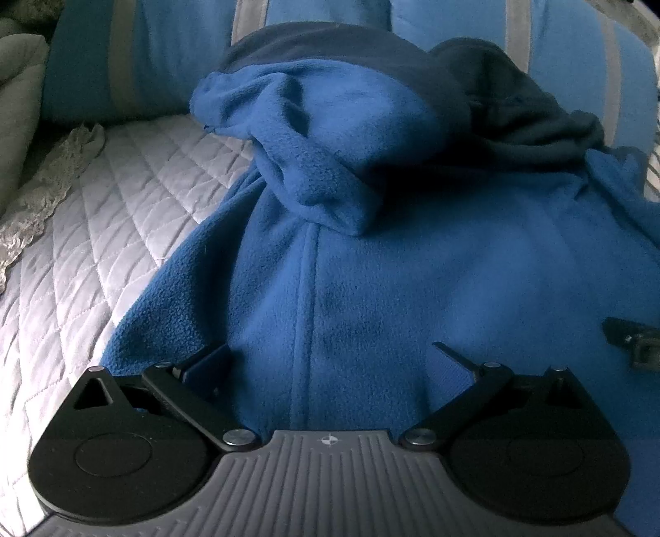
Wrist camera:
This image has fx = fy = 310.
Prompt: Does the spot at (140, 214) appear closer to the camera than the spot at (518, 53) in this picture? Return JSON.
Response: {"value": true}

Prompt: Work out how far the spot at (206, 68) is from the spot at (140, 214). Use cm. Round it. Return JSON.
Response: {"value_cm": 27}

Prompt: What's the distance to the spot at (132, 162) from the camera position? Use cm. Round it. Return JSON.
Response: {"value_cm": 33}

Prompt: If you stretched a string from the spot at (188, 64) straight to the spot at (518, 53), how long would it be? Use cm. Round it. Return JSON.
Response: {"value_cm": 50}

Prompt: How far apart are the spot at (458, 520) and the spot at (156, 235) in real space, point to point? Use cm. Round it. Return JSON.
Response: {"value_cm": 27}

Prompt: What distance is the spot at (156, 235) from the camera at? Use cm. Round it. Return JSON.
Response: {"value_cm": 23}

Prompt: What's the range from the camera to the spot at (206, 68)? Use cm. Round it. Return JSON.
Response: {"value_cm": 35}

